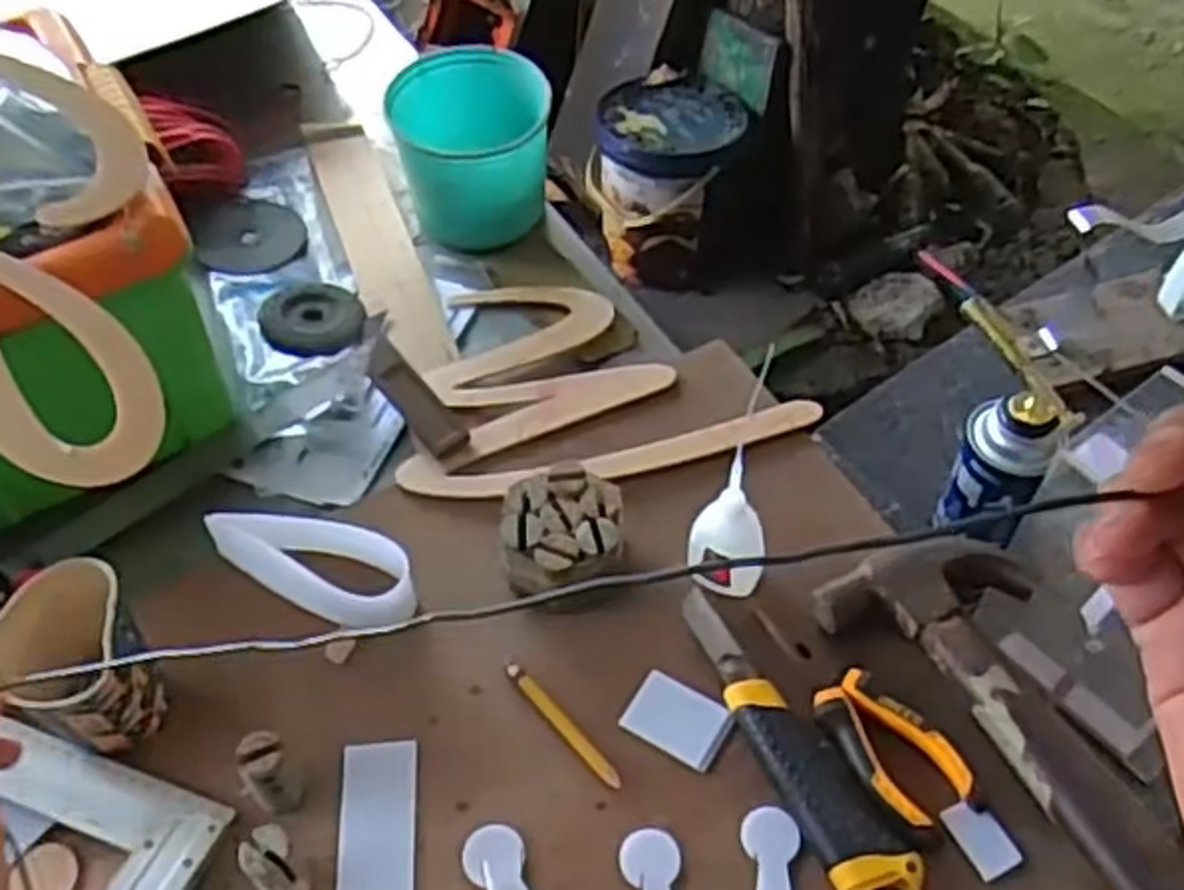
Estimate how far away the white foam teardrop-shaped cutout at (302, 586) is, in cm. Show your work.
Edges: (216, 549), (414, 589)
True span across the line of sight ≈ 12.2 cm
Apparent span = sqrt((414 - 216)^2 + (589 - 549)^2) = 202 px
Focal length ≈ 1120 px
Distance = focal length * true span / apparent span = 1120 * 12.2 / 202 = 67.6 cm
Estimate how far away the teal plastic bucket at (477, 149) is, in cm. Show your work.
Edges: (469, 46), (469, 253)
True span across the line of sight ≈ 16.2 cm
Apparent span = 253 - 46 = 207 px
Distance = focal length * true span / apparent span = 1120 * 16.2 / 207 = 87.7 cm
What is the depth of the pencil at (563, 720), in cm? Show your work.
Edges: (508, 665), (619, 788)
True span across the line of sight ≈ 9.2 cm
Apparent span = sqrt((619 - 508)^2 + (788 - 665)^2) = 166 px
Distance = focal length * true span / apparent span = 1120 * 9.2 / 166 = 62.1 cm
